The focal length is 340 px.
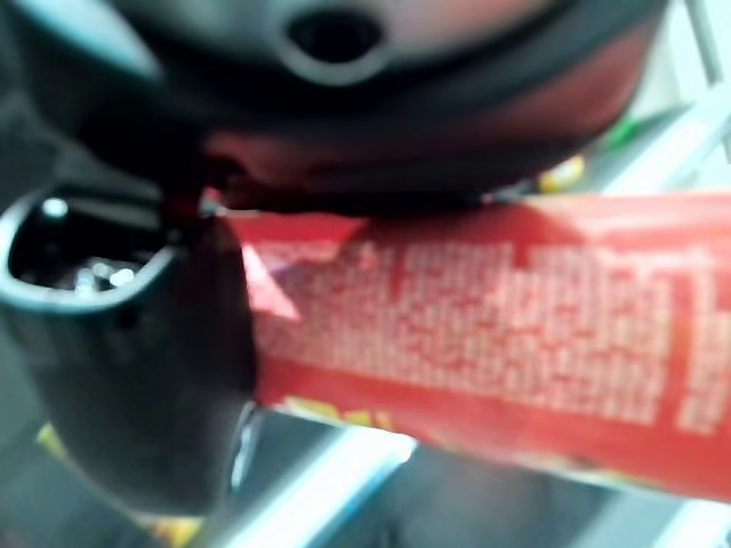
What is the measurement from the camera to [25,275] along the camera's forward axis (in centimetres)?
5.8

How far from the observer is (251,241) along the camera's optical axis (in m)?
0.087

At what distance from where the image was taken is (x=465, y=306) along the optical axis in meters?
0.072

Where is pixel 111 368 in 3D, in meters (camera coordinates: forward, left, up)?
(0.059, 0.044, -0.014)

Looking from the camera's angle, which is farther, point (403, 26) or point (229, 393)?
point (229, 393)

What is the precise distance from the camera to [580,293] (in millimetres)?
65

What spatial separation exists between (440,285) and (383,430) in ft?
0.125

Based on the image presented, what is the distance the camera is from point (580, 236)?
2.65 inches

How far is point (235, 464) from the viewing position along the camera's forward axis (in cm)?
9.0

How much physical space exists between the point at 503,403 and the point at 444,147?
5.1 cm

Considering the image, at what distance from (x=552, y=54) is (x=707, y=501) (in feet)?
0.283

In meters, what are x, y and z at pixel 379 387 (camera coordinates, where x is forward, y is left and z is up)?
(0.078, -0.003, -0.023)

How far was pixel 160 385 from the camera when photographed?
6.4 centimetres

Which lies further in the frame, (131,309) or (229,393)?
(229,393)

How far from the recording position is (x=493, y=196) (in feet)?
0.252

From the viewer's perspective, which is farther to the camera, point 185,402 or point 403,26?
point 185,402

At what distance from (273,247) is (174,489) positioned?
61mm

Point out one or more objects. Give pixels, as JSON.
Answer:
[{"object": "red can", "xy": [491, 331]}]
